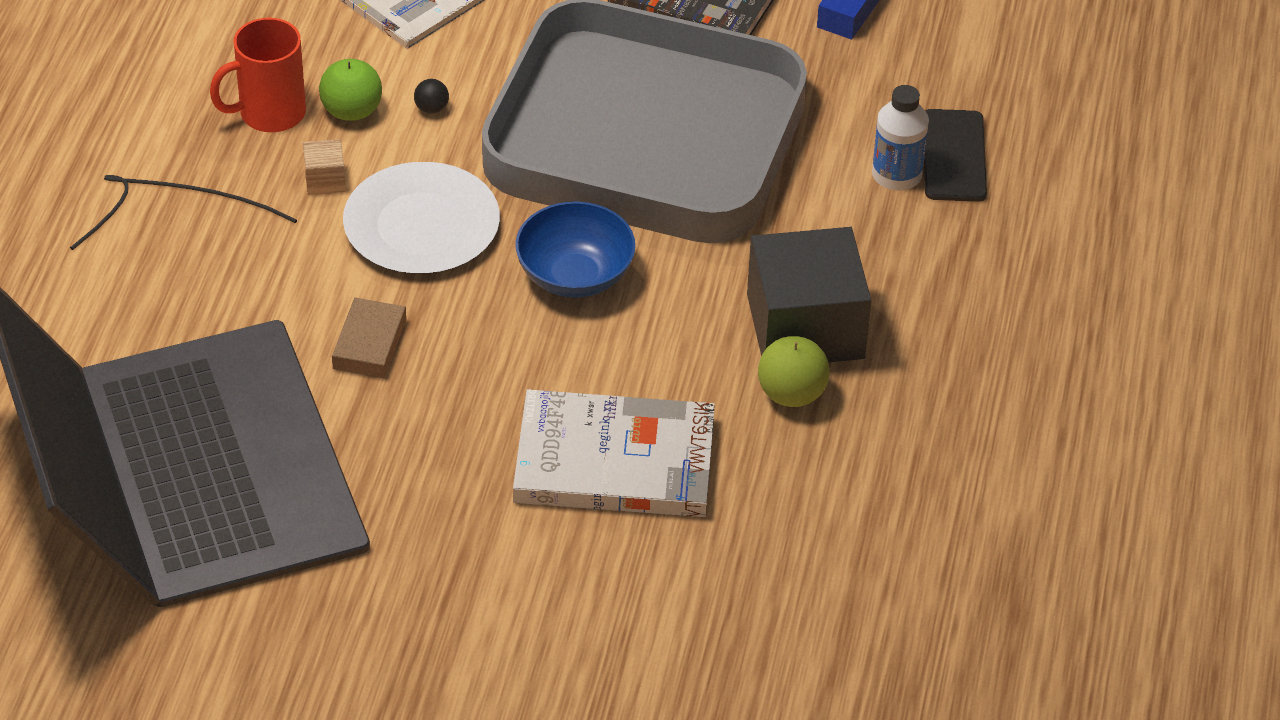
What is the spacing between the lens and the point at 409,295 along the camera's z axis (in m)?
3.429

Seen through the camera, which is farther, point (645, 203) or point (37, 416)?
point (645, 203)

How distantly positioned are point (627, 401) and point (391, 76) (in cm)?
57.8

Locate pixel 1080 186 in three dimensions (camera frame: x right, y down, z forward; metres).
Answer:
(0.491, -0.194, 3.562)

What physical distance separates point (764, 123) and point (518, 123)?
278 mm

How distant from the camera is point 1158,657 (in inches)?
123.07

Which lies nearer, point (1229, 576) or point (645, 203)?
point (1229, 576)

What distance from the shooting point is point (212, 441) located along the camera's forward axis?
3269 millimetres

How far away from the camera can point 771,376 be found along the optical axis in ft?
10.807

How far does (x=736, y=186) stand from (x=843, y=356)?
0.279 metres

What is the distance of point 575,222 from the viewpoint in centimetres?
347.5

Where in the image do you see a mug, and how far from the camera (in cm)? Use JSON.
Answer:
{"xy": [266, 76], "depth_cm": 352.8}

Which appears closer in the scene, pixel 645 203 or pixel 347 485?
pixel 347 485

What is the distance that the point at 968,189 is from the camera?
354.4cm

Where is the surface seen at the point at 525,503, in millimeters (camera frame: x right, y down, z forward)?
(-116, 146, 3239)

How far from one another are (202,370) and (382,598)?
0.351m

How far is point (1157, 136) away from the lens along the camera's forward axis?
11.874 ft

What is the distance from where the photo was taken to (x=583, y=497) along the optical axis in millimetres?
3224
